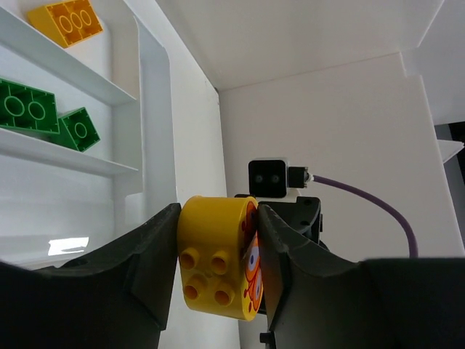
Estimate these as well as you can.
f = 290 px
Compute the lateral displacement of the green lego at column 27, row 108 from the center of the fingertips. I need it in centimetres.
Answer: Just about 13.4 centimetres to the left.
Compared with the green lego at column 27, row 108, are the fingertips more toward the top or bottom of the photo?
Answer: The fingertips are nearer the bottom of the photo than the green lego at column 27, row 108.
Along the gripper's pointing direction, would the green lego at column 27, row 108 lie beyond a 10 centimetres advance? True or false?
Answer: false
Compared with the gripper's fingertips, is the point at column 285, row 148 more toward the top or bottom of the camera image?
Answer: The point at column 285, row 148 is nearer the top of the camera image than the gripper's fingertips.
